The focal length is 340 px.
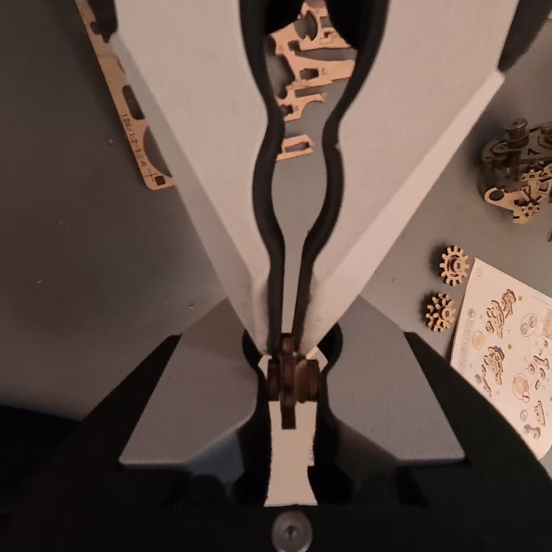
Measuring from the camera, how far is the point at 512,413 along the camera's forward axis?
0.26m

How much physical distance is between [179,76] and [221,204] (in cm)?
2.0

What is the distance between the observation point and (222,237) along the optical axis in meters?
0.07

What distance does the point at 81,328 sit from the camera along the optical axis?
6.69 inches

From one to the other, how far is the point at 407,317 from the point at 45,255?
0.720ft

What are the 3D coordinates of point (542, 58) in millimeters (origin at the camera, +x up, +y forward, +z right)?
(182, 284, 226)

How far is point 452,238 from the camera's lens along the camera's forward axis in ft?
0.83

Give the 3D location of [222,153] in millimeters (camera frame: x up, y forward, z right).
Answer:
(20, 58, -9)

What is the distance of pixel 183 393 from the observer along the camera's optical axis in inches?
3.05

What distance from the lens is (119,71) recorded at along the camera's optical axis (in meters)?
0.17

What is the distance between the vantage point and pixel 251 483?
191mm

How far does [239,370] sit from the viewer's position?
83 millimetres

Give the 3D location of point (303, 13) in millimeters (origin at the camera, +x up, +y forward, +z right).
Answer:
(149, 203, 17)

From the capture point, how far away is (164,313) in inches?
7.21

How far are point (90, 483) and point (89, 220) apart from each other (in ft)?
0.46

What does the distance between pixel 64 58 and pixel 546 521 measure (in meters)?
0.23

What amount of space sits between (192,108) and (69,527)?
0.230 feet

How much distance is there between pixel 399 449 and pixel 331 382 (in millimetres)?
21
